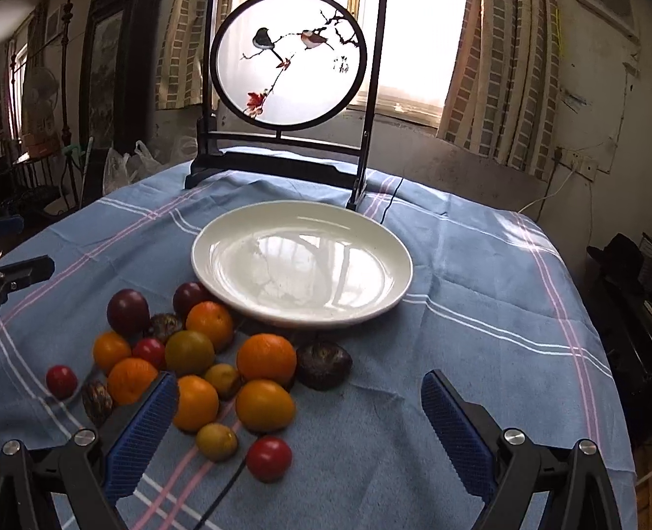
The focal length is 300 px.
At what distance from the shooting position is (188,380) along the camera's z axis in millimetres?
180

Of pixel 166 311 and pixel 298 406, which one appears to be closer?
pixel 298 406

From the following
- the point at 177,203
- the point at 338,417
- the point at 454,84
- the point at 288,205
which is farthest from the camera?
the point at 454,84

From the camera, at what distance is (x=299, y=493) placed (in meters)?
0.15

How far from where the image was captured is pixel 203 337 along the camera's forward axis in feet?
0.70

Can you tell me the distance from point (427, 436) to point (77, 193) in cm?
244.7

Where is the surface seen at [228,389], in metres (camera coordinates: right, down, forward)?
(-0.070, 0.090, 0.199)

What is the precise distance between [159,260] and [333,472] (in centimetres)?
31.6

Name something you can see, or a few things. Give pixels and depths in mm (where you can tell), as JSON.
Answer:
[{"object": "white plate", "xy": [388, 244], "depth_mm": 396}, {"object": "framed round bird screen", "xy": [290, 52], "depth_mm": 458}, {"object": "greenish-orange fruit", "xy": [190, 351], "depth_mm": 201}, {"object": "wrinkled dark fruit", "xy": [324, 364], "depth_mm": 227}, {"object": "curtained window", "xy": [418, 27]}]

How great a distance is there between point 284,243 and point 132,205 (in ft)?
1.02

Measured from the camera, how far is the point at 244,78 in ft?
1.62

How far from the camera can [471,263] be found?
0.44 meters

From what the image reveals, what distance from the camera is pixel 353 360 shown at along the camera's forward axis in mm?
252

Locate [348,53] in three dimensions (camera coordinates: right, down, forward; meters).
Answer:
(0.049, -0.380, 0.448)

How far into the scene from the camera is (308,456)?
17.7cm

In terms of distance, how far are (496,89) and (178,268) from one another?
1035mm

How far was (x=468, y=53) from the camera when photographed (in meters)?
0.76

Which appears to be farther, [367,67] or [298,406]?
[367,67]
